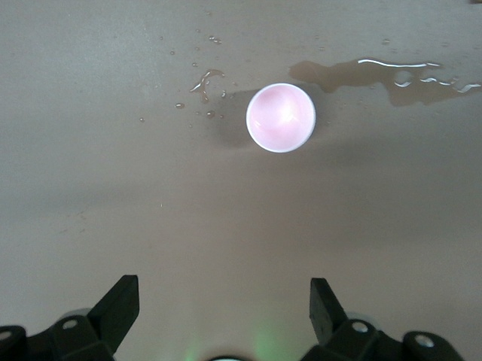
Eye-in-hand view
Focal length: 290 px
> Estimate the true distance between the puddle seen at x=404, y=80 and the small round light-pink plastic cup seen at x=280, y=114. (in metres) Reply in plain English.
Roughly 0.188 m in a straight line.
> For my lab report, what is the width of the small round light-pink plastic cup? (in metres) Reply in plain English.
0.078 m wide.
> Work out how far the puddle seen at x=404, y=80 is from the camera's viewpoint. (in metres) Reply in plain English.
That's 0.395 m.
